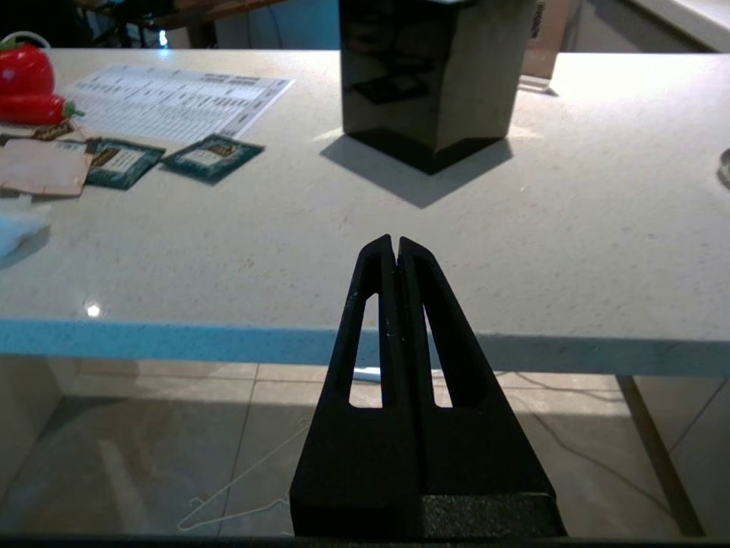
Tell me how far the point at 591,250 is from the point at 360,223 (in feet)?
0.61

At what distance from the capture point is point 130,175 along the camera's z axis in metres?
0.46

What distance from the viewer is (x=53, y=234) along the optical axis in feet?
1.30

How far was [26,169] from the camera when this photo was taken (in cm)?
44.2

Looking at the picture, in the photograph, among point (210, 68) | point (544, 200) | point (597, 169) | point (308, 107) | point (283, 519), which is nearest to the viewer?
point (544, 200)

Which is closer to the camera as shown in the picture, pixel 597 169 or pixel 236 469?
pixel 597 169

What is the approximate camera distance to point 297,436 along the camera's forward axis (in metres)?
1.30

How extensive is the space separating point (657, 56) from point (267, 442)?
3.837 ft

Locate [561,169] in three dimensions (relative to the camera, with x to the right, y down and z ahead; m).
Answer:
(0.196, -0.105, 0.501)

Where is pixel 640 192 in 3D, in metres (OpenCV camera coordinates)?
(0.257, -0.076, 0.468)

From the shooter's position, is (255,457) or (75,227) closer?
(75,227)

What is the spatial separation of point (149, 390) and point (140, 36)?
950mm

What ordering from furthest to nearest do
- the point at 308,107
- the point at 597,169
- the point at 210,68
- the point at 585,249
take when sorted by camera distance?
the point at 210,68, the point at 308,107, the point at 597,169, the point at 585,249

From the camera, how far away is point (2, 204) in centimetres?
36.6

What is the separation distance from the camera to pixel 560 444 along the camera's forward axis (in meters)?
1.25

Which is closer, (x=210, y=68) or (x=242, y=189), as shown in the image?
(x=242, y=189)

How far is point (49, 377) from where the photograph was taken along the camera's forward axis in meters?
1.35

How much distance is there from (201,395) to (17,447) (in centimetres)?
47.1

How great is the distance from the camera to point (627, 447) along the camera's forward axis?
1.24 m

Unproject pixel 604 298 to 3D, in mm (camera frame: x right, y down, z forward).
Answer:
(170, 18, 356)

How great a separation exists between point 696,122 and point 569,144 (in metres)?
0.17

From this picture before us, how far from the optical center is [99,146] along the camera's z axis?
500 mm

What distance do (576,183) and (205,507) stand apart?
3.694 ft
